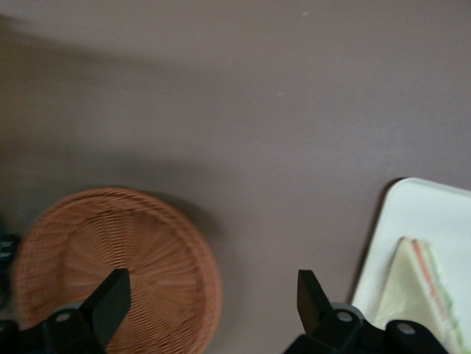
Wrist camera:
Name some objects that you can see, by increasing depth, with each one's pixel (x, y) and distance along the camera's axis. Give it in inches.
- white tray: [440, 214], 16.3 in
- wrapped sandwich: [415, 290], 16.9 in
- brown wicker basket: [176, 286], 17.1 in

